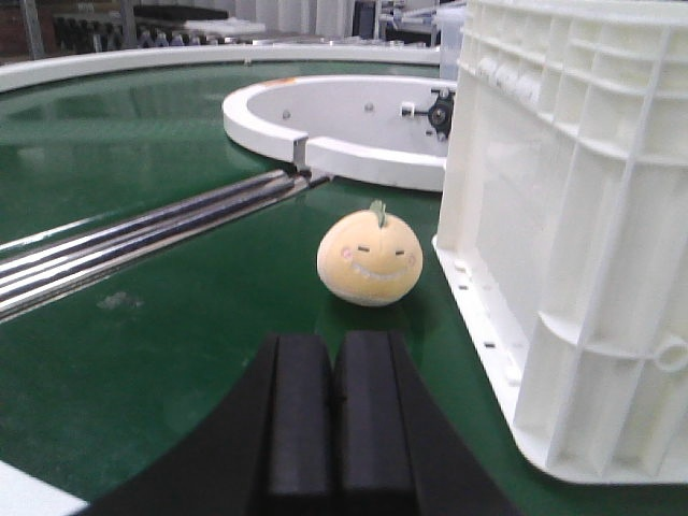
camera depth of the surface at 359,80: 1198mm
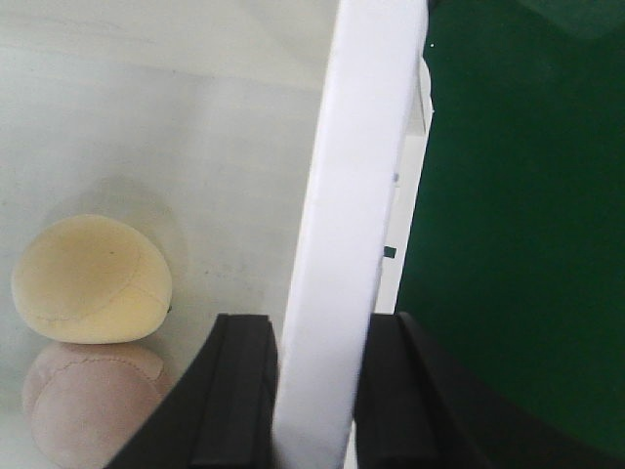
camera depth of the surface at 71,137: 364mm
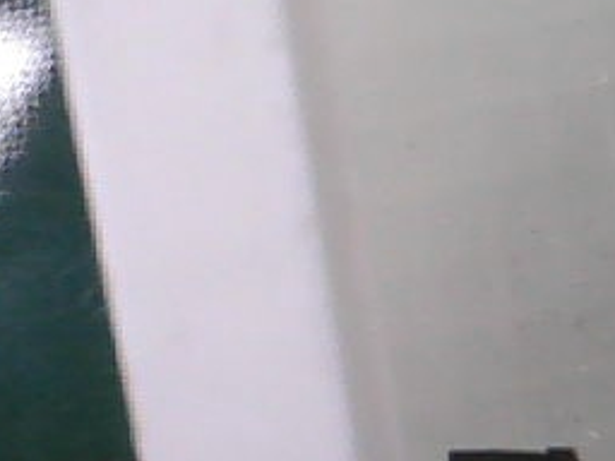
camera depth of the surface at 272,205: 86mm
